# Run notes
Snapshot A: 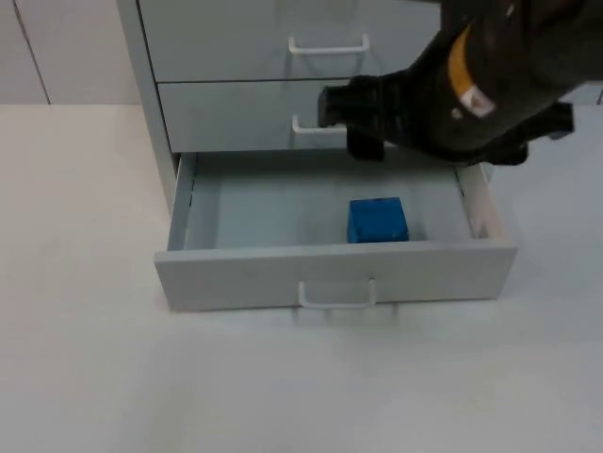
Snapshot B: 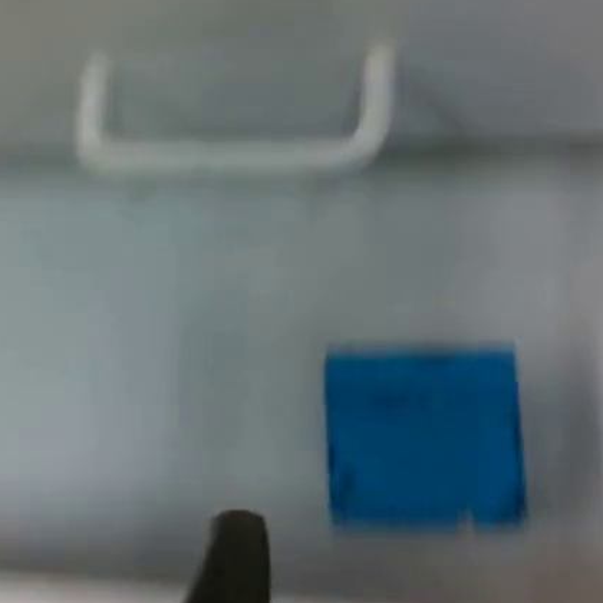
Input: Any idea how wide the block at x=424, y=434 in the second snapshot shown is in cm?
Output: 4.9
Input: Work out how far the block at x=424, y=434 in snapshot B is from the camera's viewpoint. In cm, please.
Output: 22.8
